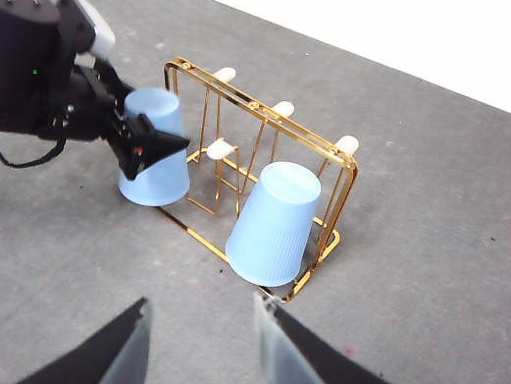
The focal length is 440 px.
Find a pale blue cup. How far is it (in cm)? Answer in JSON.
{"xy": [266, 244], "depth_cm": 41.4}
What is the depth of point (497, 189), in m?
0.612
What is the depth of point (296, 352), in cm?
9.6
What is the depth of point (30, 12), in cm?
31.5
